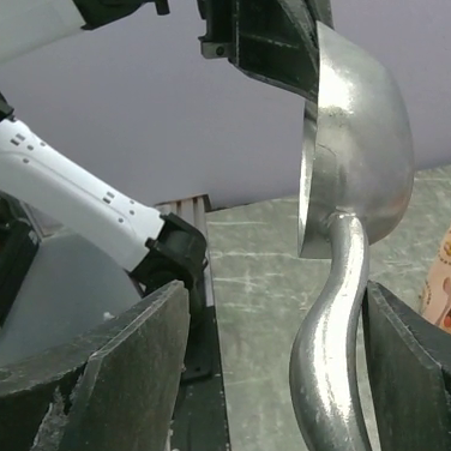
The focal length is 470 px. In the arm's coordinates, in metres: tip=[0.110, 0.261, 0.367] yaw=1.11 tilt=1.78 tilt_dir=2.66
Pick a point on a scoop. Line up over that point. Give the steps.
Scoop: at (358, 164)
Spot straight below the gripper: below the picture
Gap right in the picture: about 0.031 m
Gap up in the picture: about 0.037 m
Picture right, in the arm's axes = (cos(yaw), sin(yaw)) = (cos(1.11), sin(1.11)) = (0.445, 0.896)
Picture up, in the arm's axes = (-sin(yaw), cos(yaw)) = (-0.896, 0.445)
Move = gap right * picture right + gap up * picture up = 0.031 * (0.445, 0.896) + 0.037 * (-0.896, 0.445) = (-0.019, 0.044) m
Target = tip + move = (0.110, 0.261) + (-0.019, 0.044) = (0.091, 0.305) m
Length of the move = sqrt((-0.019)^2 + 0.044^2) = 0.048 m
Already lined up (within 0.02 m)? 0.048 >= 0.02, so no
